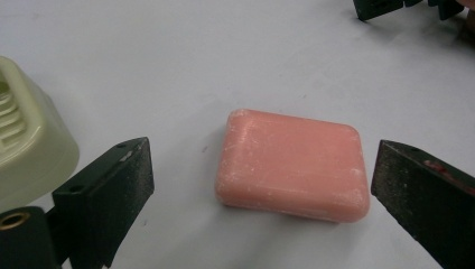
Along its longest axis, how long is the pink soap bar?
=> Roughly 2.9 inches.
